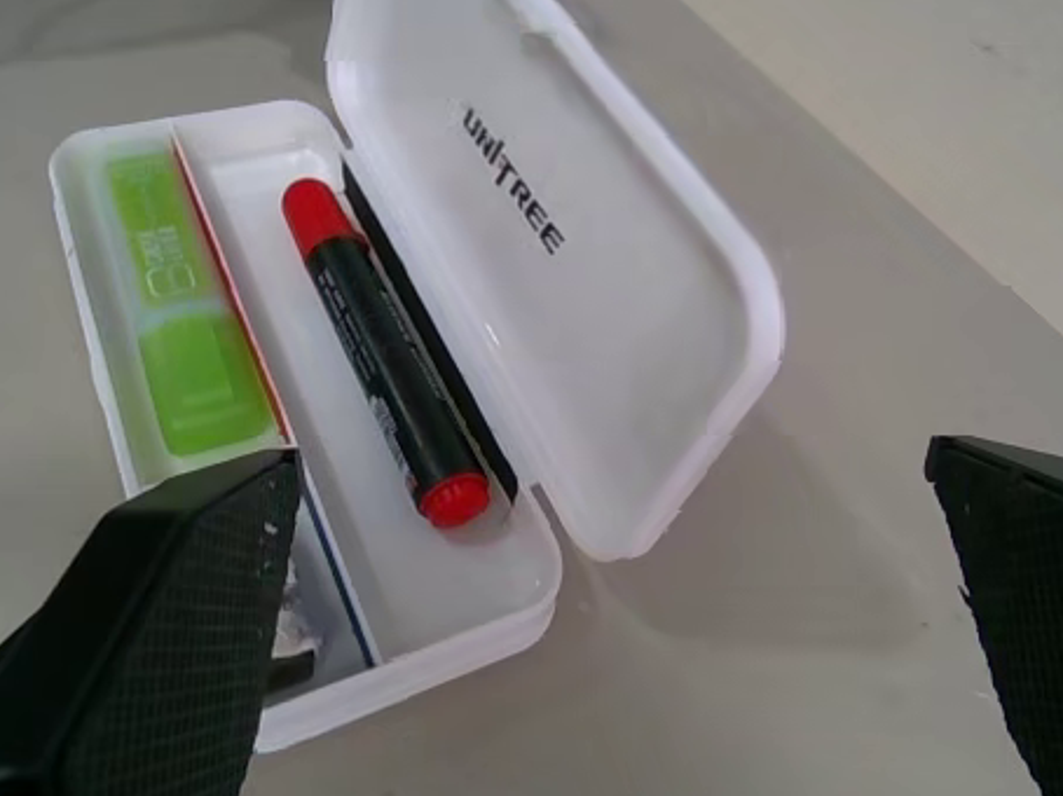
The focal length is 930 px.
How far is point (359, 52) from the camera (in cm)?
28.1
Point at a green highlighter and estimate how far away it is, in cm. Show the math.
Position in the image: (211, 403)
Opposite edges: (139, 313), (224, 286)
Size in pixels = sqrt((224 - 139)^2 + (313 - 286)^2) = 89 px
Real size: about 2.3 cm
Depth = focal length * real size / size in pixels = 930 * 2.3 / 89 = 24.0 cm
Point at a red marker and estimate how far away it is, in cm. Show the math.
Position in the image: (424, 434)
Opposite edges: (354, 366), (410, 337)
Size in pixels = sqrt((410 - 354)^2 + (366 - 337)^2) = 63 px
Real size: about 1.6 cm
Depth = focal length * real size / size in pixels = 930 * 1.6 / 63 = 23.6 cm
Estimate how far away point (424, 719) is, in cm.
20.1
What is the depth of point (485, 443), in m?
0.238
